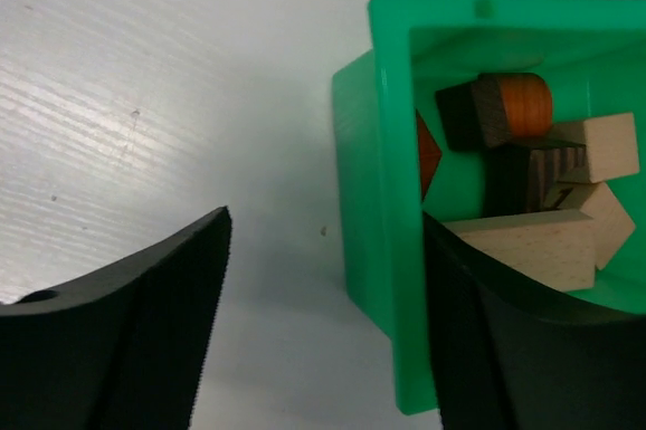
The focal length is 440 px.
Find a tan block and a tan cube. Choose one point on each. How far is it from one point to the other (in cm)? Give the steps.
Tan block: at (595, 200), depth: about 19.6 cm
Tan cube: at (607, 136), depth: about 19.6 cm
Gap across the image: about 2.9 cm
Depth gap = 19.6 - 19.6 = 0.0 cm
Distance = sqrt(gap across the image^2 + depth gap^2) = sqrt(2.9^2 + 0.0^2) = 2.9 cm
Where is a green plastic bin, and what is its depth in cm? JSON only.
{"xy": [621, 61], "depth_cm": 20.5}
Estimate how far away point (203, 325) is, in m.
0.123
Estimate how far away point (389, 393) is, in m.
0.201
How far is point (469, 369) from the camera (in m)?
0.083
